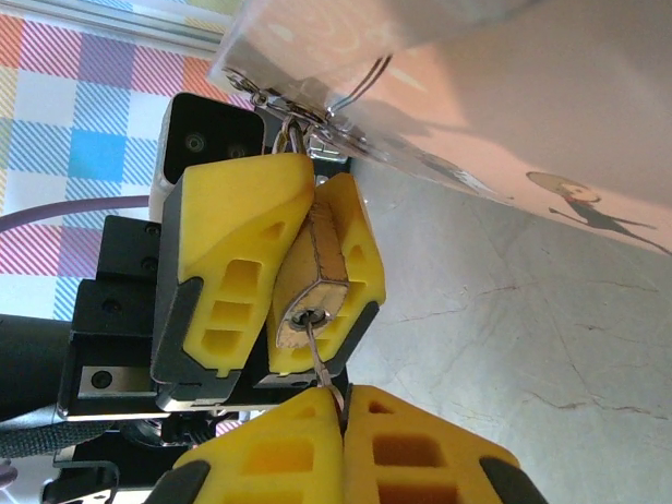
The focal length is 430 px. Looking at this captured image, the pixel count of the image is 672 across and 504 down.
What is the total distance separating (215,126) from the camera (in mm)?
183

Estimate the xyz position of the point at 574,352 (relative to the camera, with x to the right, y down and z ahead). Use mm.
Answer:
(91, 38, 162)

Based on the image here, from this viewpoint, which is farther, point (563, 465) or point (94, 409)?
point (563, 465)

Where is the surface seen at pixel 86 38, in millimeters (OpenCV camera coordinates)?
(-451, -386, 767)

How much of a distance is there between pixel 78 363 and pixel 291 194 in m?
0.095

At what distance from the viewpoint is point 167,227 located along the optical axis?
0.402ft

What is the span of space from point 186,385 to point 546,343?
13.9cm

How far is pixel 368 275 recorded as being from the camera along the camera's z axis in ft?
0.384

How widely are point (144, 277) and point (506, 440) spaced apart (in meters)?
0.167

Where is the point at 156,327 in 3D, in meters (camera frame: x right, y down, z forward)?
(-0.049, 0.021, 0.116)

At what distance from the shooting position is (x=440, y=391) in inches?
9.45

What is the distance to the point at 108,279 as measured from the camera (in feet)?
0.480

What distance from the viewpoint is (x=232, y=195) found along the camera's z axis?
104 millimetres

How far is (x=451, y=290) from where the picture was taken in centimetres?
23.8

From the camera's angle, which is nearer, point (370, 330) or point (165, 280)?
point (165, 280)

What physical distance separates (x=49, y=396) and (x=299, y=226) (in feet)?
0.498

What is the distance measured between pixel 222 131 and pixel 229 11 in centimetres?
68.9

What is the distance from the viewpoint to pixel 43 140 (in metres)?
0.736

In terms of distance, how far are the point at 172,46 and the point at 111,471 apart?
2.645 ft

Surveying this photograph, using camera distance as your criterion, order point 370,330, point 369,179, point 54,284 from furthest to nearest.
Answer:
point 54,284 → point 369,179 → point 370,330

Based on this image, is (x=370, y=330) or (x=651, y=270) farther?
(x=370, y=330)

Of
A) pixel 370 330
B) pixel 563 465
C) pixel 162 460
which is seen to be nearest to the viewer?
pixel 563 465

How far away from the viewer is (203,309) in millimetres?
107
